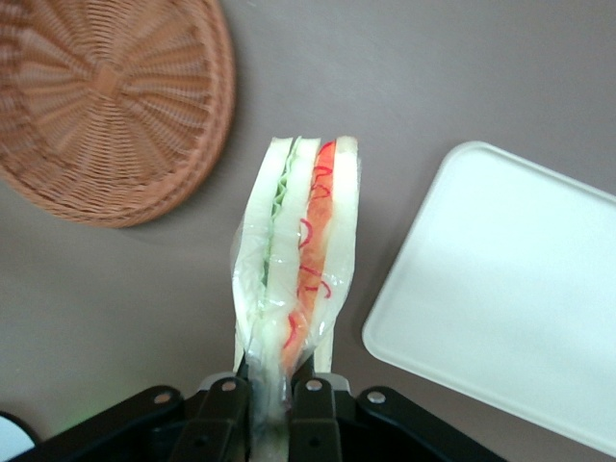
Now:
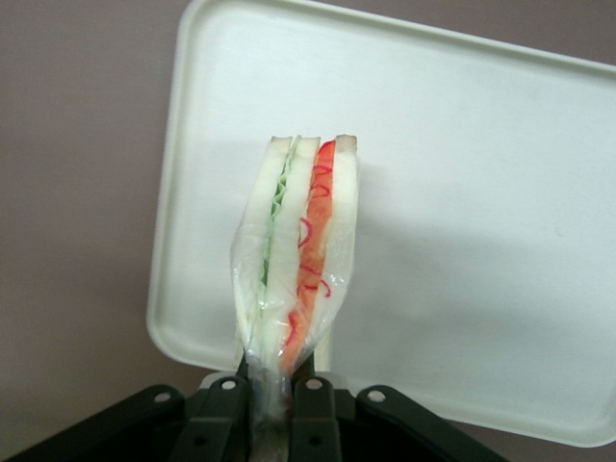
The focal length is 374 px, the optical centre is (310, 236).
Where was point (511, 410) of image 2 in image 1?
[585, 429]
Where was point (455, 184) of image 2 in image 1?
[587, 280]
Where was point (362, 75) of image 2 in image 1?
[546, 205]
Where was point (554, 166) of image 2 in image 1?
out of view
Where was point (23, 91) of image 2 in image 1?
hidden
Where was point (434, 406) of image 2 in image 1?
[533, 416]
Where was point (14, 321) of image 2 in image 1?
hidden
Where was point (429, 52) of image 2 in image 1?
[593, 200]
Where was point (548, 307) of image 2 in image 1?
out of view
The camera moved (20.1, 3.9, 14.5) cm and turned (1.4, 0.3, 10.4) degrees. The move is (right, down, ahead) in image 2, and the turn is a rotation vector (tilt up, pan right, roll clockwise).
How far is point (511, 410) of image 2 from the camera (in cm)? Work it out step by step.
Same point in image 1: (585, 429)
Lens distortion: small
With the camera's turn undone = (585, 429) rotated by (-1.4, -0.3, -10.4) degrees = (616, 386)
Parallax in x = 616 - 511 = 105 px
Pixels from centre = 616 - 310 = 306 px
Depth = (focal length * move right - pixels from centre * move ahead) / parallax = (374 * 20.1 - 306 * 14.5) / 105 = (7517.4 - 4437) / 105 = 3080.4 / 105 = 29.3 cm
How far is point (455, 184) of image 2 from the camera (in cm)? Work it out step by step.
Same point in image 1: (587, 280)
Lens distortion: small
With the camera's turn undone = (587, 280) rotated by (-1.4, -0.3, -10.4) degrees = (589, 239)
Parallax in x = 589 - 455 = 134 px
Pixels from centre = 589 - 310 = 279 px
Depth = (focal length * move right - pixels from centre * move ahead) / parallax = (374 * 20.1 - 279 * 14.5) / 134 = (7517.4 - 4045.5) / 134 = 3471.9 / 134 = 25.9 cm
